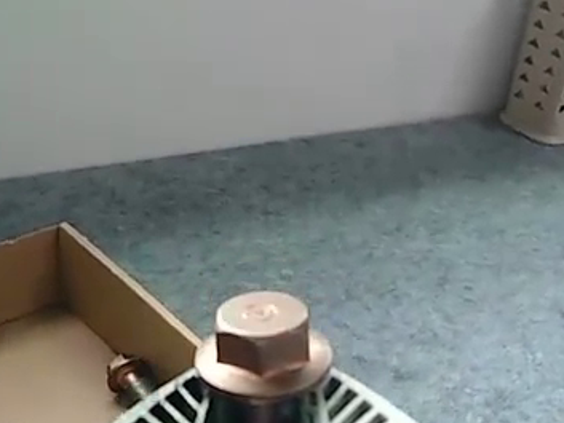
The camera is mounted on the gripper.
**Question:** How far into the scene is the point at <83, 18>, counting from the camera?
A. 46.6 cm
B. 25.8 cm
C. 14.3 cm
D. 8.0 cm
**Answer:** A.

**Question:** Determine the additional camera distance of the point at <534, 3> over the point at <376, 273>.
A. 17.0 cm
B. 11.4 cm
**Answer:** A.

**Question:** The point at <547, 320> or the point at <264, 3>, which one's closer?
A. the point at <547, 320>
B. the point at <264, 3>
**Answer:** A.

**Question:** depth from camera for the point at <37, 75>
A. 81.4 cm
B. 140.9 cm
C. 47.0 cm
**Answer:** C.

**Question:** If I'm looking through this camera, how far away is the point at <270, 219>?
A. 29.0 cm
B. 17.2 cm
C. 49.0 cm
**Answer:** C.

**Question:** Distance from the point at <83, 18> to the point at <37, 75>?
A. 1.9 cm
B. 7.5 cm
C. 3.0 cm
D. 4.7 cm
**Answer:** D.

